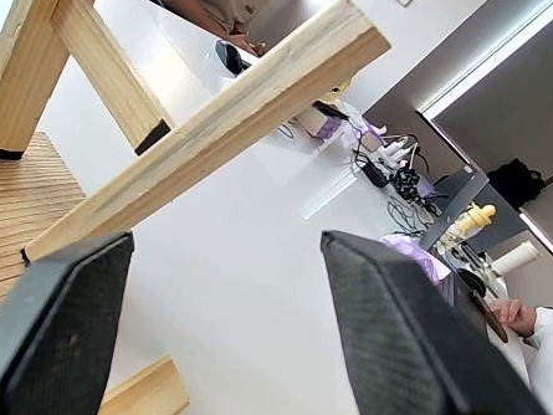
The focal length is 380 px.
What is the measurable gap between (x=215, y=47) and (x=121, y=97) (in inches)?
30.82

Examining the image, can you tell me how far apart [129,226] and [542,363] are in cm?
115.8

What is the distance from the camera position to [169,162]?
6.55 inches

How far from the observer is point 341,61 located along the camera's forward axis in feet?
0.479

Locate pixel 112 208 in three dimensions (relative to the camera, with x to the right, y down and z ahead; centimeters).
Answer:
(-8.1, 0.0, 17.9)

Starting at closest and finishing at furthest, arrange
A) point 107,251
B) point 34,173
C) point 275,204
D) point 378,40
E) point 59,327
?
1. point 59,327
2. point 107,251
3. point 378,40
4. point 34,173
5. point 275,204

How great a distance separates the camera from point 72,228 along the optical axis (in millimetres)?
189

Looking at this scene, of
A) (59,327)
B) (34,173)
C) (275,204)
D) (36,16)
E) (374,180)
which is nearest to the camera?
(59,327)

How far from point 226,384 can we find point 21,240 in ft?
0.582

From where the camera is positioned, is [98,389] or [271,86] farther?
[271,86]

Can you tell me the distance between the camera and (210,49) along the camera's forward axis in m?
0.869

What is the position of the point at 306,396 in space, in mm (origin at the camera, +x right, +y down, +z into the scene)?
(26, 170, 337)

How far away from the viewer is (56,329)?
2.40 inches

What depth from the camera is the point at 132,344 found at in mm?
247

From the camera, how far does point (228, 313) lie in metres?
0.335

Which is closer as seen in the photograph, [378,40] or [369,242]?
[369,242]

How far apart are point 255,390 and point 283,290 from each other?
140 mm

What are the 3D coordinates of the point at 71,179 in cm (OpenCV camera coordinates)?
(-15.4, -2.1, 27.2)

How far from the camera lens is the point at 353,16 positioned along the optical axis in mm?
137

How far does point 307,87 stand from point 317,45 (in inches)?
0.60

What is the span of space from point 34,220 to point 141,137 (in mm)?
103

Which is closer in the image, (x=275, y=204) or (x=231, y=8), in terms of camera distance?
(x=275, y=204)

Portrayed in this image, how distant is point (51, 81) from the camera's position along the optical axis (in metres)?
0.232
